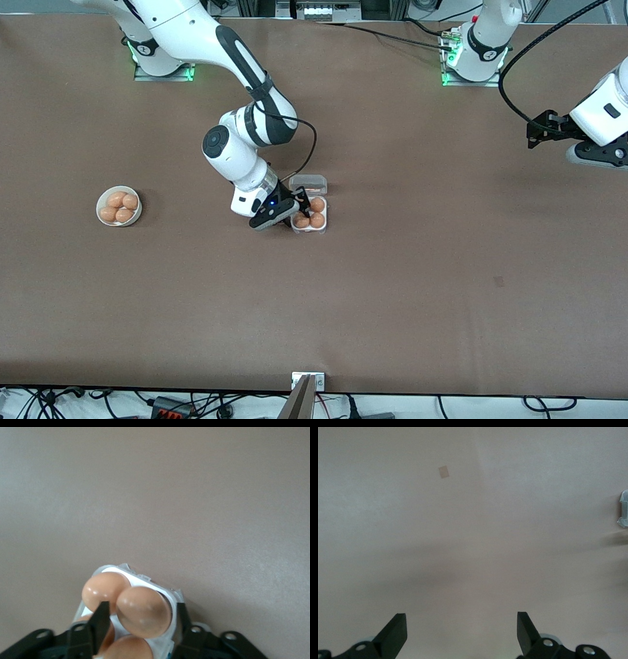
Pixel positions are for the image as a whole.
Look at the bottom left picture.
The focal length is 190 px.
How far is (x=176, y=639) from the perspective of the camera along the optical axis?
0.18 metres

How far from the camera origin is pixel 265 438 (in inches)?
8.08

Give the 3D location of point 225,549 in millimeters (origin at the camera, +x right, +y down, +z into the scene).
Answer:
(72, 7, 194)

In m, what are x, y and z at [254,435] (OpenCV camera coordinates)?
(0.112, -0.124, 0.211)

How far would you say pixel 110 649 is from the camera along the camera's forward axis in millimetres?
168

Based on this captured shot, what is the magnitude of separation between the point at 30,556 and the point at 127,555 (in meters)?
0.17

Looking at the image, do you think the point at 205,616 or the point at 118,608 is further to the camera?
the point at 205,616

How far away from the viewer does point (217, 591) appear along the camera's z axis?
0.19m

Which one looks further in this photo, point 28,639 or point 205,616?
point 205,616

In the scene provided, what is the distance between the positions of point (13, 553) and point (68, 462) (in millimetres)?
176

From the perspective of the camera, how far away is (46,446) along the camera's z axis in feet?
1.11

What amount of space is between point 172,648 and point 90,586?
96 mm

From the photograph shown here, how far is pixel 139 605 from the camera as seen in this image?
0.14 meters

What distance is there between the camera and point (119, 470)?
10.50 inches

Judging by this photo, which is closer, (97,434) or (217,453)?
(217,453)

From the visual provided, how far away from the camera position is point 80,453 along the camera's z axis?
303mm

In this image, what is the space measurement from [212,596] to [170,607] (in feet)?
0.15
